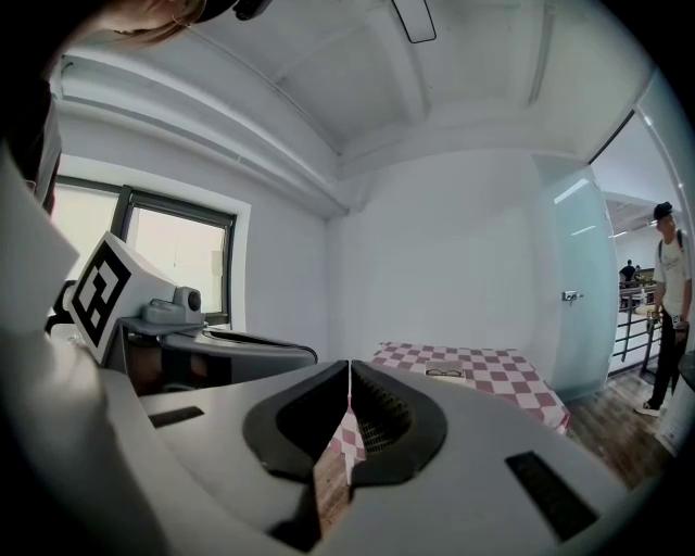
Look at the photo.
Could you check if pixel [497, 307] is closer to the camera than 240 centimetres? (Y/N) Y
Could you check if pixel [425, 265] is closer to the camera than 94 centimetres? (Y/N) N
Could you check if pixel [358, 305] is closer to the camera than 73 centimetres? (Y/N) N
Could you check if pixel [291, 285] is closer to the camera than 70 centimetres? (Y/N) N
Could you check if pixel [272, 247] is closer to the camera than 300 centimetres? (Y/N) Y
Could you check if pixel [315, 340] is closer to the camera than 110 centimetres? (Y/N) N
